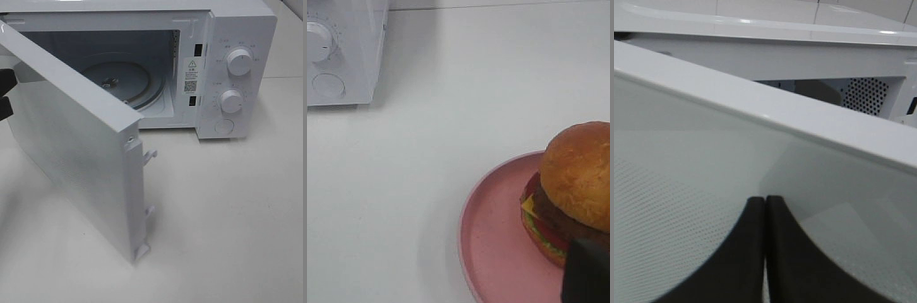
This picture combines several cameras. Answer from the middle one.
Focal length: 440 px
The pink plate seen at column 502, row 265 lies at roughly 37.1 cm from the camera.
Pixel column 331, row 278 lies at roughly 37.4 cm from the camera.
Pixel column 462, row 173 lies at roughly 45.3 cm from the camera.
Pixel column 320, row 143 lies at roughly 49.3 cm from the camera.
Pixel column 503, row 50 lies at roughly 60.5 cm from the camera.
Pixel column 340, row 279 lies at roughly 37.3 cm from the camera.
